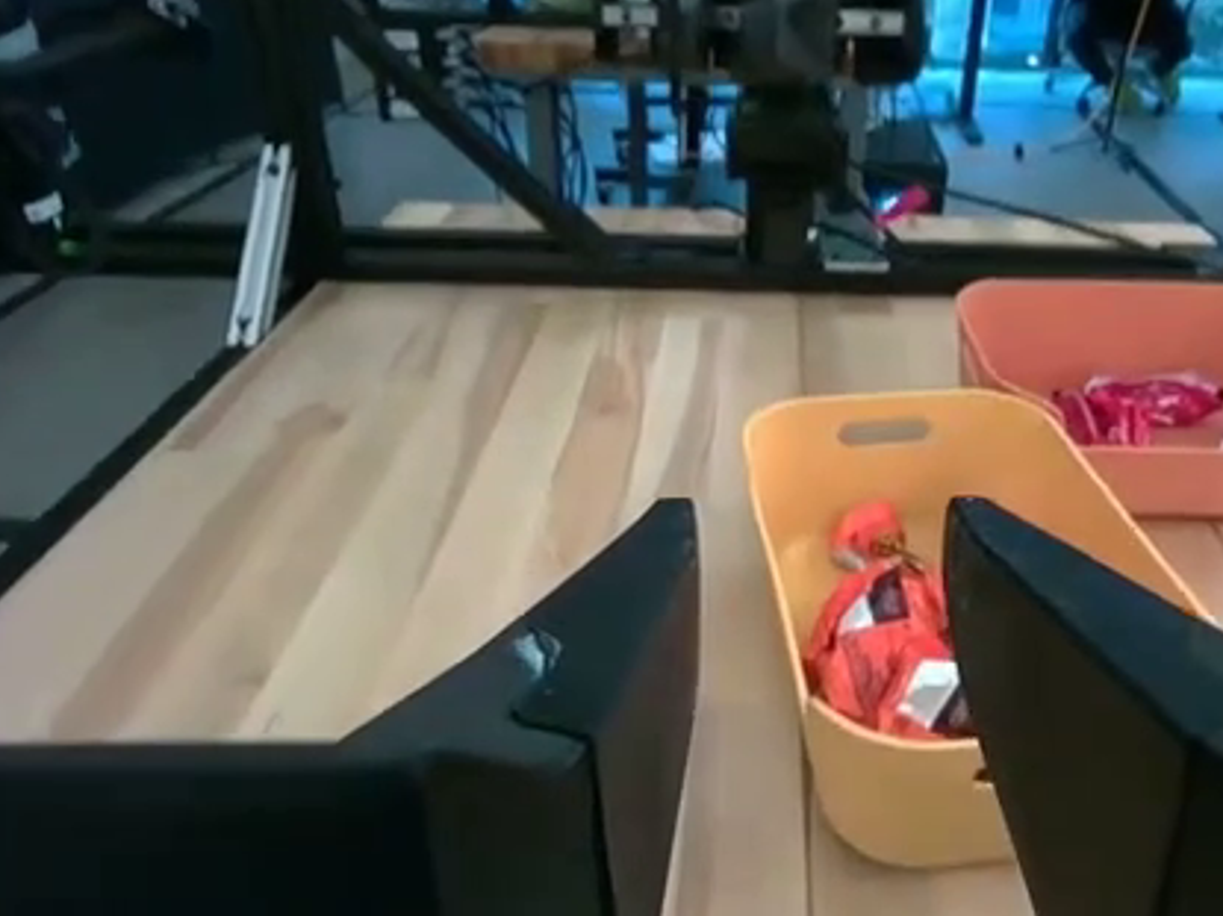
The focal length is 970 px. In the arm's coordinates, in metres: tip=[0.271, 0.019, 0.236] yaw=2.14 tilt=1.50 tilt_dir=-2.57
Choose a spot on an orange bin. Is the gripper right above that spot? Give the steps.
Orange bin: at (915, 449)
Spot straight below the gripper: below the picture
Offset right in the picture: about 0.068 m
Offset up in the picture: about 0.319 m
Picture right, in the arm's axes = (cos(yaw), sin(yaw)) = (cos(2.14), sin(2.14)) = (-0.539, 0.842)
Picture up, in the arm's axes = (-sin(yaw), cos(yaw)) = (-0.842, -0.539)
Move = offset right * picture right + offset up * picture up = 0.068 * (-0.539, 0.842) + 0.319 * (-0.842, -0.539) = (-0.305, -0.115) m
Target = tip + move = (0.271, 0.019) + (-0.305, -0.115) = (-0.034, -0.096) m
Length of the move = sqrt((-0.305)^2 + (-0.115)^2) = 0.326 m
Lined up (within 0.02 m)? 0.326 >= 0.02, so no
